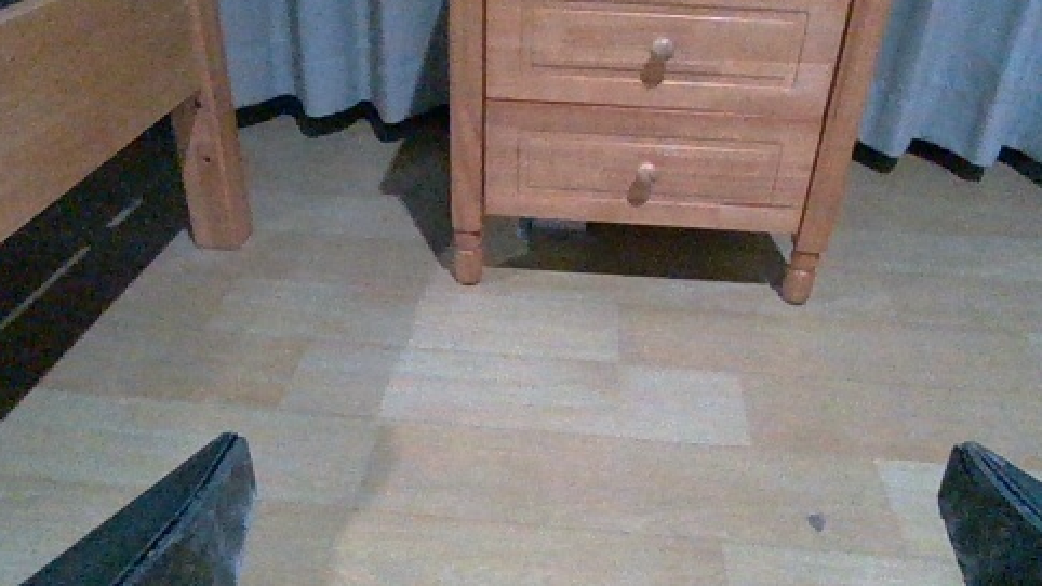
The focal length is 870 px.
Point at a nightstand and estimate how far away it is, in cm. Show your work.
Pixel: (669, 3)
Opposite edges: (450, 51), (869, 76)
Apparent size = sqrt((869 - 450)^2 + (76 - 51)^2) = 420 px
Actual size ≈ 43.3 cm
Distance = focal length * actual size / apparent size = 870 * 43.3 / 420 = 89.7 cm
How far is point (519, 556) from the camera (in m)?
0.724
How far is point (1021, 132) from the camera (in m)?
1.350
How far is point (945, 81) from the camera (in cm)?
130.6
